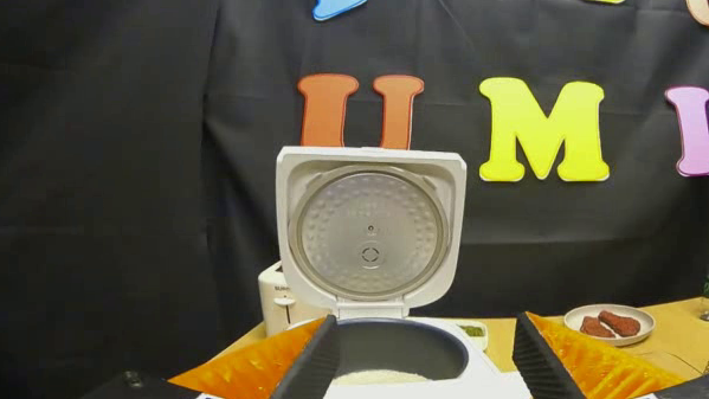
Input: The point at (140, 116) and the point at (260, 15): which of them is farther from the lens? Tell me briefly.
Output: The point at (260, 15) lies farther out.
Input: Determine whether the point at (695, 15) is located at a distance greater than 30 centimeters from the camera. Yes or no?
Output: Yes.
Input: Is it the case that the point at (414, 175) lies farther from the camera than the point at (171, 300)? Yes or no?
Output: No.
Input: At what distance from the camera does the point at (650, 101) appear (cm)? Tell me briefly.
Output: About 71.0 centimeters from the camera.
